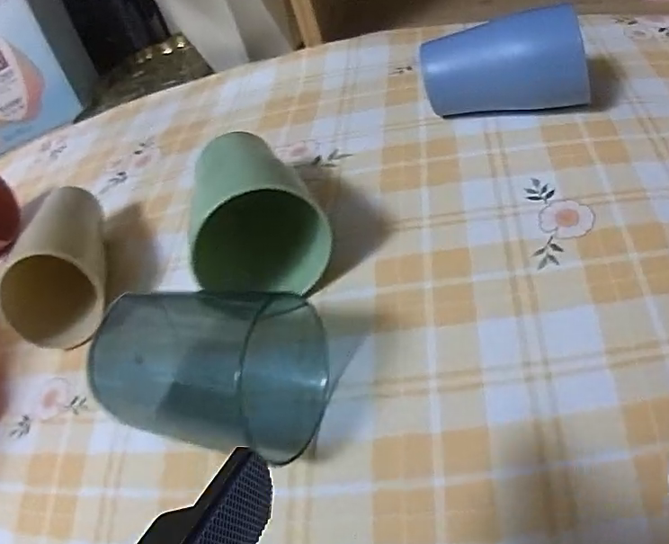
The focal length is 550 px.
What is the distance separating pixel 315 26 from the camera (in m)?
0.489

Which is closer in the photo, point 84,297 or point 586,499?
point 586,499

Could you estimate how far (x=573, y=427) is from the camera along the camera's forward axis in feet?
0.663

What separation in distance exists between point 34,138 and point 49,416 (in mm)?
564

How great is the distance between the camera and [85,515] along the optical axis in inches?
9.65

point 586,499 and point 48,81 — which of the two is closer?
point 586,499

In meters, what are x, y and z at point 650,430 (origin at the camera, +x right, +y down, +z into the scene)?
(0.124, 0.063, 0.189)

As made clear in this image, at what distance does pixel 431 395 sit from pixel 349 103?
26.5 centimetres

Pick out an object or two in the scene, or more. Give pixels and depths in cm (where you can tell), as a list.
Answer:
- blue cup (507, 59): 31.7 cm
- teal see-through cup (210, 374)
- checked tablecloth (566, 361): 22.3 cm
- green cup (255, 230): 32.6 cm
- beige cup (57, 271)

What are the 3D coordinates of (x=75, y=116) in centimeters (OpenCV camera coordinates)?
(-36.5, -21.1, 68.5)

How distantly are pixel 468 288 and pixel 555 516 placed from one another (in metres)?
0.121

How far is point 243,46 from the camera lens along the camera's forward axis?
0.541m

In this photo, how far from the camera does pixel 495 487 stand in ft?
0.645

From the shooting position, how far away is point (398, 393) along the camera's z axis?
23.9 centimetres

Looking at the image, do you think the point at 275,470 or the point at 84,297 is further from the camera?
the point at 84,297

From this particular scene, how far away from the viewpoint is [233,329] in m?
0.201

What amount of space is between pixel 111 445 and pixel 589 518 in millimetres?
233

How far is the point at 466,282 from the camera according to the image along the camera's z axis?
0.882 ft
